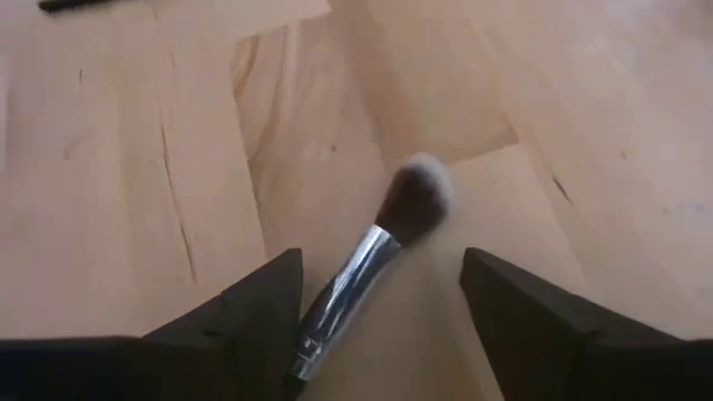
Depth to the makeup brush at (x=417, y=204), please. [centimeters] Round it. 11 centimeters
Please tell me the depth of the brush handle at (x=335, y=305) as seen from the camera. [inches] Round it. 4 inches
